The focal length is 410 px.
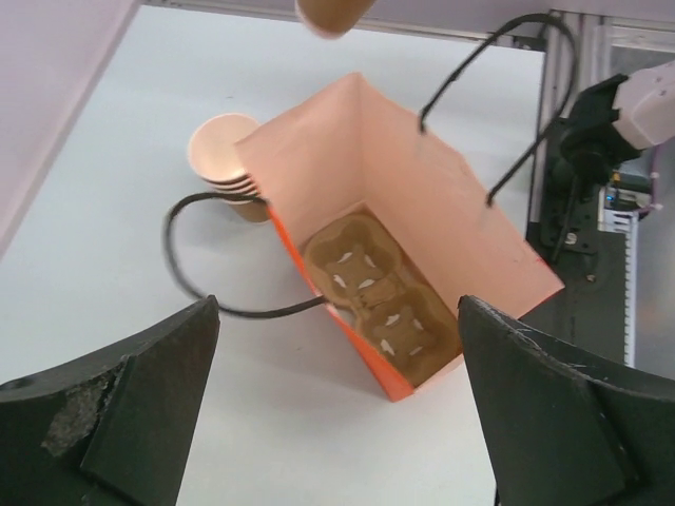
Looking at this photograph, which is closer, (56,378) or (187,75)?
(56,378)

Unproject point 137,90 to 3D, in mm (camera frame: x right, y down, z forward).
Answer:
(-336, -274, 674)

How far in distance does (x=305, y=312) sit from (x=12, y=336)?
0.39m

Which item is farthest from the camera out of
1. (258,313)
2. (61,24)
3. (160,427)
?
(61,24)

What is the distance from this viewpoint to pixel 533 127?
0.59 m

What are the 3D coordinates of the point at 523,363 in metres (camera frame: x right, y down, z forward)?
(0.042, 0.025, 0.095)

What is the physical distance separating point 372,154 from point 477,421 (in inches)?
12.42

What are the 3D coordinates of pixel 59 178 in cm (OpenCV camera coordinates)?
(-43.2, -11.9, 62.5)

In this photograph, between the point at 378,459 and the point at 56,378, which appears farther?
the point at 378,459

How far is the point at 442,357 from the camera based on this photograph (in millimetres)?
448

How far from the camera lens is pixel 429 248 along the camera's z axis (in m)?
0.43

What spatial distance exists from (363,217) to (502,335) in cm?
42.4

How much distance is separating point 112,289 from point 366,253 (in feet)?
1.14

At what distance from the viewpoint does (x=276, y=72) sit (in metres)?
0.66

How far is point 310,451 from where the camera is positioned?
465 millimetres

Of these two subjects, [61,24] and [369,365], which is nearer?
[369,365]

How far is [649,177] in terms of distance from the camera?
541 mm

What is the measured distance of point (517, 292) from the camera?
0.30m

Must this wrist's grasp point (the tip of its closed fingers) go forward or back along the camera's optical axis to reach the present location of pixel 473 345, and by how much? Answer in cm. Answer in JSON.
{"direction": "back", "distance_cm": 1.8}

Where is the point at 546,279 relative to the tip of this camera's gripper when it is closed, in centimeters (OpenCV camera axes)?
(13.0, -0.3, 10.7)

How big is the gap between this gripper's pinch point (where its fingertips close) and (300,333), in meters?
0.38

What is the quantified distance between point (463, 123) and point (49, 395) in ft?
2.04

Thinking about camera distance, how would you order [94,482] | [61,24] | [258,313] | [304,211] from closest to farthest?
[94,482]
[304,211]
[258,313]
[61,24]

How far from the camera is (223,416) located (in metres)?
0.48

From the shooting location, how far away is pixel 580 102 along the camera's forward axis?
45.0cm

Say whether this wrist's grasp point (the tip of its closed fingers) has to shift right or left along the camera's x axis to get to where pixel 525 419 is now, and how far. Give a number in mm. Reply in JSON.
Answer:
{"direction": "right", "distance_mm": 44}

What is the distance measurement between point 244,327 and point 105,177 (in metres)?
0.33
